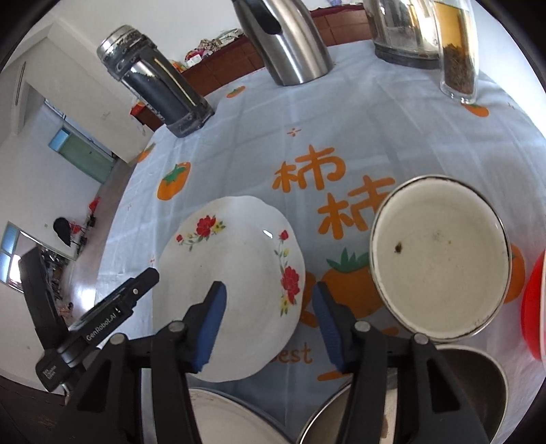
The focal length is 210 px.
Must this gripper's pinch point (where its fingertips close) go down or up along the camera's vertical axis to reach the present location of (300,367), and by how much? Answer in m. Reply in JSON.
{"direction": "down", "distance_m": 0.069}

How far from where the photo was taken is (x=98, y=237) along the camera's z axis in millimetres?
2891

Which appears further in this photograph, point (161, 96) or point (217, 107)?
point (217, 107)

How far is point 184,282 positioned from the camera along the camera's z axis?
0.727ft

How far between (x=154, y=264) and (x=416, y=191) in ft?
1.06

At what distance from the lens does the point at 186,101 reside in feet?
1.16

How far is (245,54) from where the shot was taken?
1406 millimetres

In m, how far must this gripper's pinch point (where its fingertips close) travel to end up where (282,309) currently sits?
0.03

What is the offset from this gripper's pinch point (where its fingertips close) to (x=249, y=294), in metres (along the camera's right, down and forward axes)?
(-0.017, 0.020, 0.058)

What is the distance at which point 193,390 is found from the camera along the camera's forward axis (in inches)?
4.95

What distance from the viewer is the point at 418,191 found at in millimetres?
113

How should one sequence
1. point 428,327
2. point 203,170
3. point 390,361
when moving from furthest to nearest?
point 203,170, point 428,327, point 390,361

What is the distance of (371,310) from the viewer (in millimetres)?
134

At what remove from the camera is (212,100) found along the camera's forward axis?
470 mm

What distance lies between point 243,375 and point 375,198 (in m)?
0.18

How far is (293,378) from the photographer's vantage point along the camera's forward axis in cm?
13.8

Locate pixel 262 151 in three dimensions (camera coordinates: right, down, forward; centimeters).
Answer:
(-0.7, -11.0, 26.6)

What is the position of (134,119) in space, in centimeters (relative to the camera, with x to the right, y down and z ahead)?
(-173.7, -150.4, 203.8)

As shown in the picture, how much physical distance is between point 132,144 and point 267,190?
3842 mm

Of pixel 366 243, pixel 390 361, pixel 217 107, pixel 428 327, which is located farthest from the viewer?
pixel 217 107

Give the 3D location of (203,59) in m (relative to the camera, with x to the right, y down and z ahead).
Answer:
(-0.620, -1.705, 1.451)

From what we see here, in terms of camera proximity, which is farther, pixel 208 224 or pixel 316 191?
pixel 208 224

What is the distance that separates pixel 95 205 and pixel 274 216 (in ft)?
18.52

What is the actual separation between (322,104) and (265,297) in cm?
27.0

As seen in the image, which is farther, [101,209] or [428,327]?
[101,209]

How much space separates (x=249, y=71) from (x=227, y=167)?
6.453ft

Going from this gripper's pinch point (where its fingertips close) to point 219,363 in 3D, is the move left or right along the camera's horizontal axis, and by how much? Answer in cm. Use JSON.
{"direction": "left", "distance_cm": 4.1}
